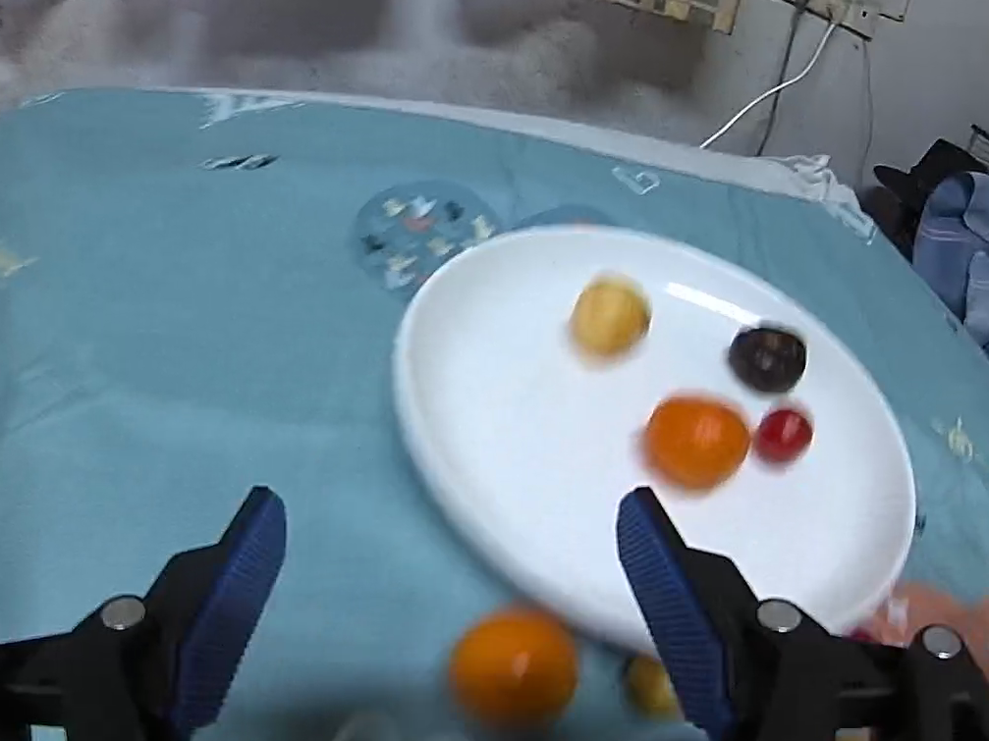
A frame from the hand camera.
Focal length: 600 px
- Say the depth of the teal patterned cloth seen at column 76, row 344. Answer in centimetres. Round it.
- 25 cm
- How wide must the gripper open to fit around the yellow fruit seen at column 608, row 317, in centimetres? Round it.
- 4 cm
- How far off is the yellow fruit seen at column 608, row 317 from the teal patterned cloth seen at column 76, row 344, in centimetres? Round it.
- 26 cm
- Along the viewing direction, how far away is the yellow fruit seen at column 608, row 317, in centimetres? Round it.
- 29 cm
